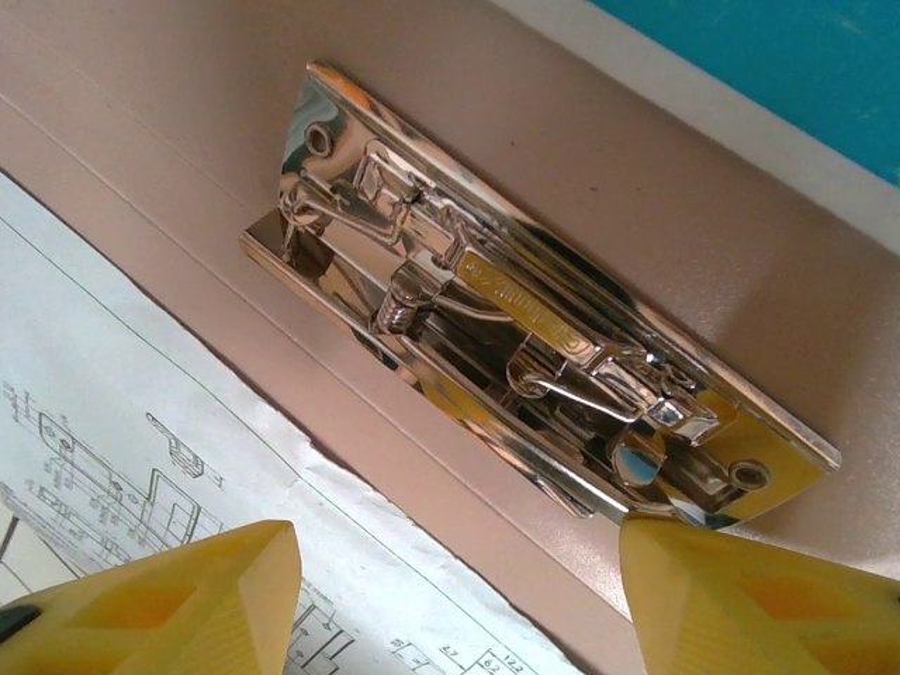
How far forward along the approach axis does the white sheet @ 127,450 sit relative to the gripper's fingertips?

7.8 cm

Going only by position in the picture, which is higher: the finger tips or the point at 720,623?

the finger tips

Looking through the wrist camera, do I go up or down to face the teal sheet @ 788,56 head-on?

up

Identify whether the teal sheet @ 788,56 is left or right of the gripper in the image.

right

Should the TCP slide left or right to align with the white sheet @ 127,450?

left

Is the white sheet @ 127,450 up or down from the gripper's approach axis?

down

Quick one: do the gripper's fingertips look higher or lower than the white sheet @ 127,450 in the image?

lower

